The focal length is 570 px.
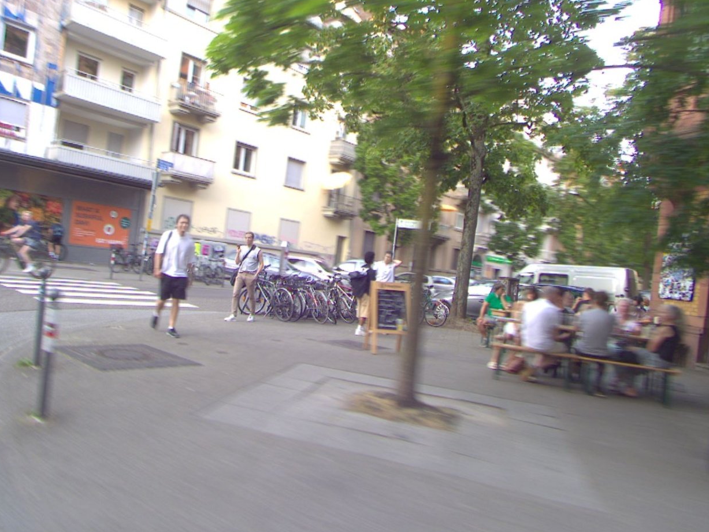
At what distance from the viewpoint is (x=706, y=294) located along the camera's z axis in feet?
40.6

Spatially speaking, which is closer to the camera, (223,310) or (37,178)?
(223,310)

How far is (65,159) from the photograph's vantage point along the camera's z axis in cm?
2099

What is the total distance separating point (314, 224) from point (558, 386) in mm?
27065

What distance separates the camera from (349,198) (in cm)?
3712

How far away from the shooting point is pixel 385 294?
9.31 metres

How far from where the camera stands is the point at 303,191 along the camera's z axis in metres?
33.5

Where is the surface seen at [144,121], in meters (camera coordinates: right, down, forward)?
(-9.21, -6.14, 24.02)

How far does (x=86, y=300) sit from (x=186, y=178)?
48.7ft

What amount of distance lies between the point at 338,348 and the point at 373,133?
4.59m

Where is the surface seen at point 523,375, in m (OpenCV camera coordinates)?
(2.31, 1.45, 8.34)

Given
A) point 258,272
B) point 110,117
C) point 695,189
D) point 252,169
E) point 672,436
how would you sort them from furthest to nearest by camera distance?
point 252,169 > point 110,117 > point 258,272 > point 695,189 > point 672,436

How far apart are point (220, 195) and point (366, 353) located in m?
21.1

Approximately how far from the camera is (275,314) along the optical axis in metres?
12.8

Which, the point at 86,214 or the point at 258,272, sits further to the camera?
the point at 86,214

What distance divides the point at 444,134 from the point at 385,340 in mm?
6379

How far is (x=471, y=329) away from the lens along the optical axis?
633 inches

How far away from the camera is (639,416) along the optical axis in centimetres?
708

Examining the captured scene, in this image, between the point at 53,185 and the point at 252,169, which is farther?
the point at 252,169

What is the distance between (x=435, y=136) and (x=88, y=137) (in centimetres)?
2279

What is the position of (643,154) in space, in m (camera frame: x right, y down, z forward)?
(3.50, -1.33, 7.56)

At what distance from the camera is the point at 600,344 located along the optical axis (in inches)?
312

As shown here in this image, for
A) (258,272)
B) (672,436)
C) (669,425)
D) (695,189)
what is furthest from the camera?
(258,272)
